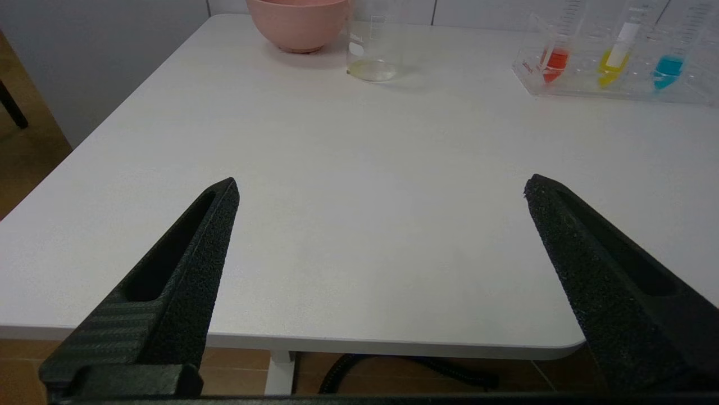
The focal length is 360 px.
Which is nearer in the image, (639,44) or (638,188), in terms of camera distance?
(638,188)

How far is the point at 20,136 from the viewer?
1586 millimetres

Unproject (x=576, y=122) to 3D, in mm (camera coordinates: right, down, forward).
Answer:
(260, -91, 425)

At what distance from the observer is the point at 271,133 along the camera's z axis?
1.234 feet

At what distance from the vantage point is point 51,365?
62 millimetres

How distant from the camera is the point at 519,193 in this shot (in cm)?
32.7

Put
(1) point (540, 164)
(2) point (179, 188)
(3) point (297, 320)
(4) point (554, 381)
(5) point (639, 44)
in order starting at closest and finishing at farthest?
(3) point (297, 320) < (2) point (179, 188) < (1) point (540, 164) < (5) point (639, 44) < (4) point (554, 381)

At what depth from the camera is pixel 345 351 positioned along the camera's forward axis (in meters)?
0.227

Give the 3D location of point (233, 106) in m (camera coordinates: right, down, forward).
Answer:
(-0.139, -0.106, 0.411)

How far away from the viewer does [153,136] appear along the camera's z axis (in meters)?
0.362

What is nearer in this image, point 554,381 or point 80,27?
point 80,27

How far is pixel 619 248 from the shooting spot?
86mm

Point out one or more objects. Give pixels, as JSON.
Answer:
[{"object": "clear beaker", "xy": [373, 47]}]

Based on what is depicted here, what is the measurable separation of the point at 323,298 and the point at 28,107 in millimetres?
2243

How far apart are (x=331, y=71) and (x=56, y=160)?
5.150 ft

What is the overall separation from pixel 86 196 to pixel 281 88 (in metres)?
0.241

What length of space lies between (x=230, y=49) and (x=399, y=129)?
30.3cm

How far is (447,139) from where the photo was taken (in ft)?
1.266
